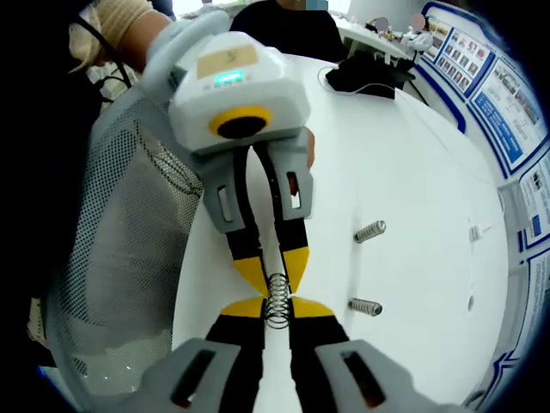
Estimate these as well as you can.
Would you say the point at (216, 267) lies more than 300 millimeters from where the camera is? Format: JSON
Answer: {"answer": false}
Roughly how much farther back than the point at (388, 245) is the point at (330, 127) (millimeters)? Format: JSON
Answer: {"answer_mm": 68}
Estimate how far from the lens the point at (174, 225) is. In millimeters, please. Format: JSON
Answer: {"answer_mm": 255}
